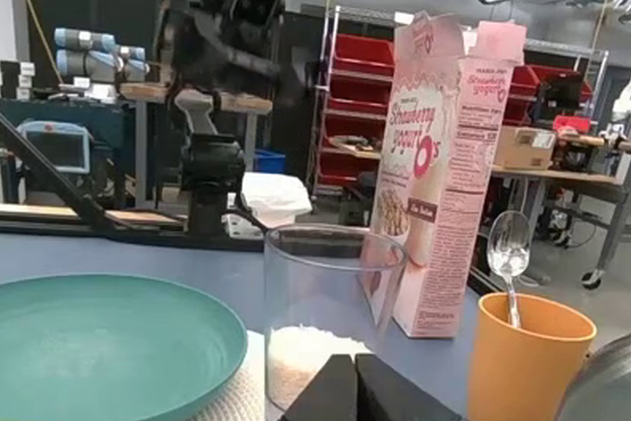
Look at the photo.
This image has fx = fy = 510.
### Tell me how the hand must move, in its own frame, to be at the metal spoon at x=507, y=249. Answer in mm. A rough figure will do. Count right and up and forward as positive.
147, -54, 273

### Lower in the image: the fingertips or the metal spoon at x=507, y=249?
the fingertips

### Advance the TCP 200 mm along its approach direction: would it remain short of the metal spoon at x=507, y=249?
yes

